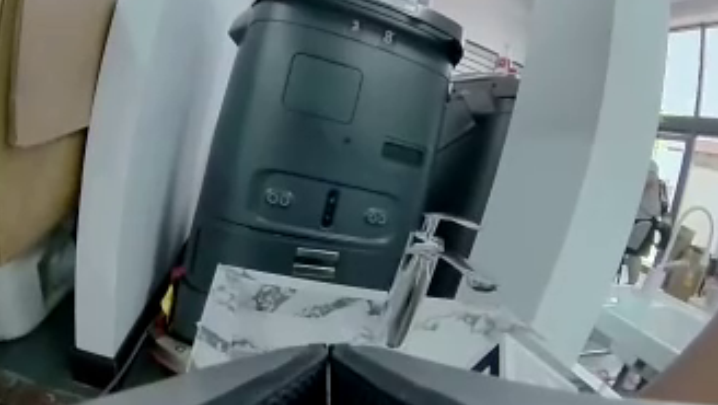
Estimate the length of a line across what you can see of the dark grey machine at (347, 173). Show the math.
Physical size ≈ 53.1 cm
Opposite edges: (211, 146), (430, 190)
Size in pixels = √((430 − 211)² + (190 − 146)²) = 223 px
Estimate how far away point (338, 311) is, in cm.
40.9
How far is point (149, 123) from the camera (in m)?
0.64
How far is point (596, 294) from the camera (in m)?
0.53
